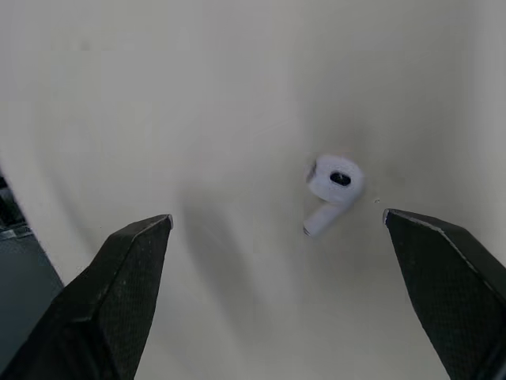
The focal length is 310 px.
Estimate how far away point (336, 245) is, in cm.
10.9
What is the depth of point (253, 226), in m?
0.114
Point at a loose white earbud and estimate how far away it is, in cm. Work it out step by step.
Position in the image: (332, 190)
Endpoints: (332, 222), (337, 156)
Size in the image = √((337 − 332)² + (222 − 156)²) = 66 px
Actual size ≈ 2.3 cm
Distance = focal length × actual size / size in the image = 310 × 2.3 / 66 = 10.8 cm
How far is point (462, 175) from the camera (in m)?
0.093
